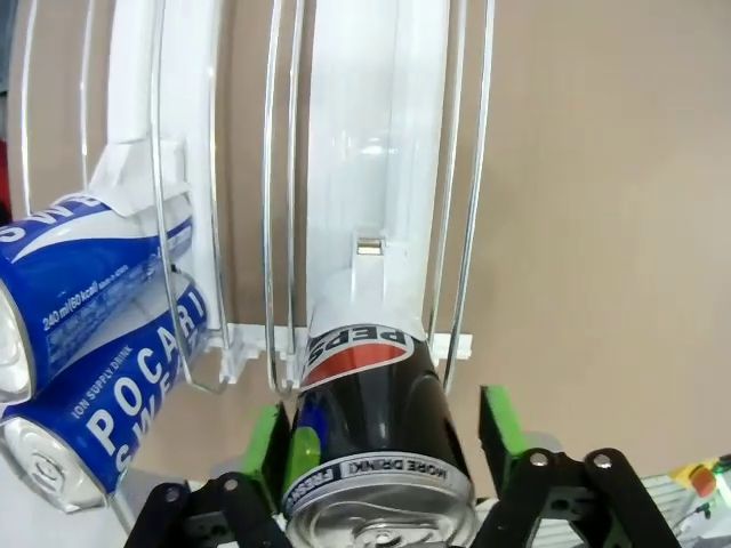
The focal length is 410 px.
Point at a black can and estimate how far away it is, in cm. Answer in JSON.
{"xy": [377, 468], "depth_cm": 9.4}
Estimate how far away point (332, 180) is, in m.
0.20
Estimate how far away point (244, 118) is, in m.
0.19
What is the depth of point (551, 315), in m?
0.24
